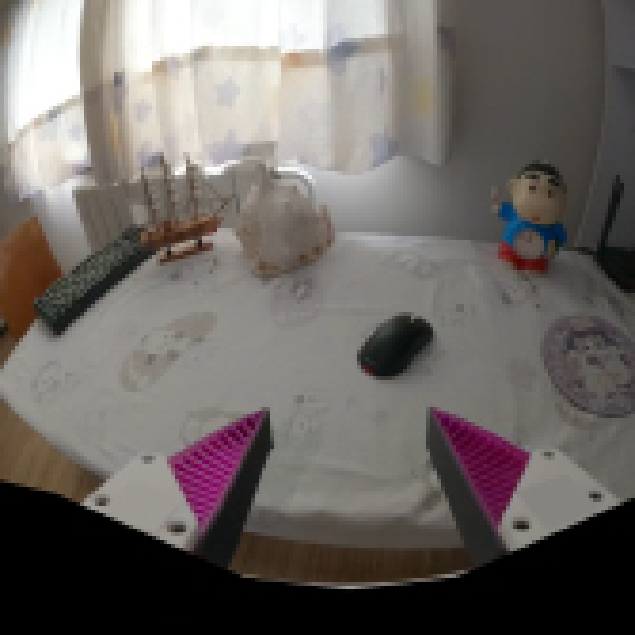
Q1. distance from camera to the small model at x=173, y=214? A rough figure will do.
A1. Approximately 0.63 meters

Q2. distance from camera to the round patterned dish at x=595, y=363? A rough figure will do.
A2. Approximately 0.39 meters

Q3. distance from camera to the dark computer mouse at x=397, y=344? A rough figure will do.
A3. Approximately 0.44 meters

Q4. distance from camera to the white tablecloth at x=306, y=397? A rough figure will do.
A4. Approximately 0.42 meters

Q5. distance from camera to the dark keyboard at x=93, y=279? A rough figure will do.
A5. Approximately 0.57 meters

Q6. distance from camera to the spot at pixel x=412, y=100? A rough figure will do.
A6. Approximately 0.67 meters

